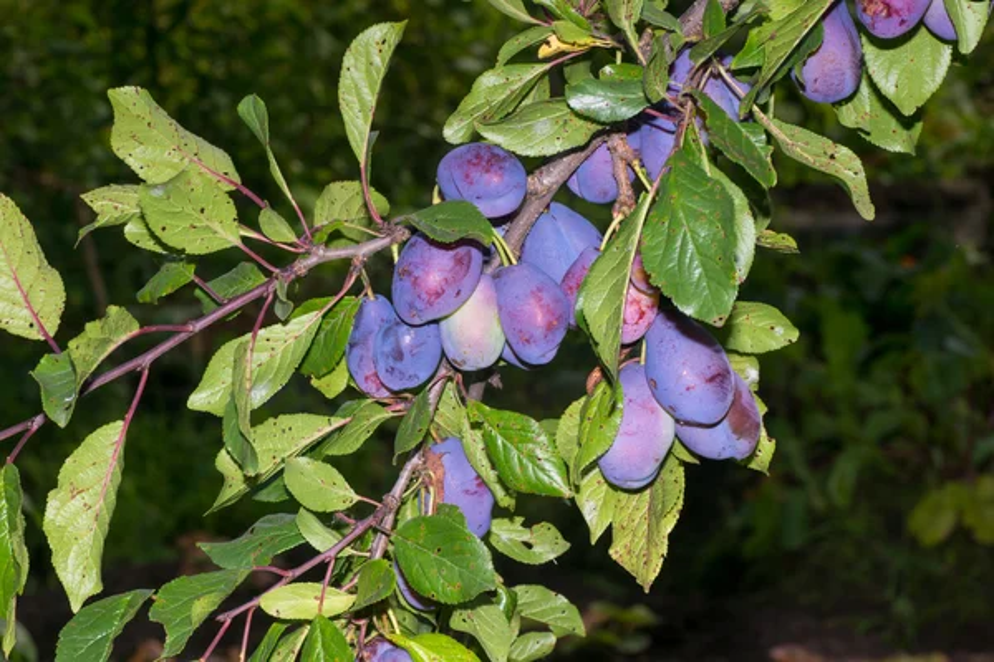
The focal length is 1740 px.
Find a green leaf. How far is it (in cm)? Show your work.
Position in the image: (85, 510)
Opposite edges: (73, 609), (101, 427)
Span in the image = sqrt((101 - 73)**2 + (609 - 427)**2) = 184 px
Real span ~ 6.5 cm
Distance from the camera = focal length * real span / span in the image = 1740 * 6.5 / 184 = 61.5 cm
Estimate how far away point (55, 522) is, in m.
0.610
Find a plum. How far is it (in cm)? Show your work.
Position in the image: (636, 434)
Opposite edges: (632, 489), (643, 368)
Span in the image = sqrt((643 - 632)**2 + (489 - 368)**2) = 121 px
Real span ~ 4.3 cm
Distance from the camera = focal length * real span / span in the image = 1740 * 4.3 / 121 = 61.8 cm
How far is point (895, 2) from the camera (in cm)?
62.1
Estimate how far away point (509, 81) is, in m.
0.636
